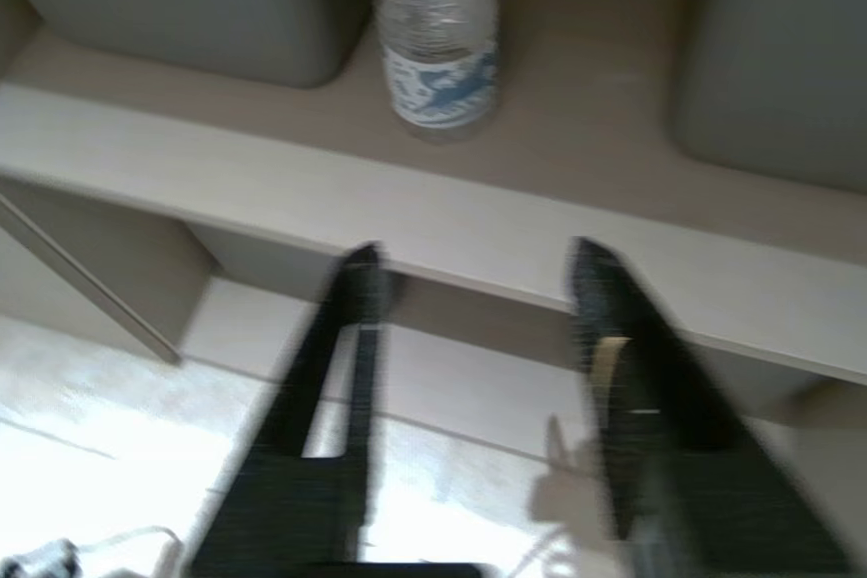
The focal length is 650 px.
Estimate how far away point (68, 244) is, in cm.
58.1
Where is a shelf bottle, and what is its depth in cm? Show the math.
Pixel: (435, 27)
Edge pixels: (376, 28), (498, 28)
Apparent span = 498 - 376 = 122 px
True span ~ 6.9 cm
Depth = focal length * true span / apparent span = 650 * 6.9 / 122 = 36.8 cm
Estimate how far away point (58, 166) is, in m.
0.439
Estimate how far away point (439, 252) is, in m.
0.391
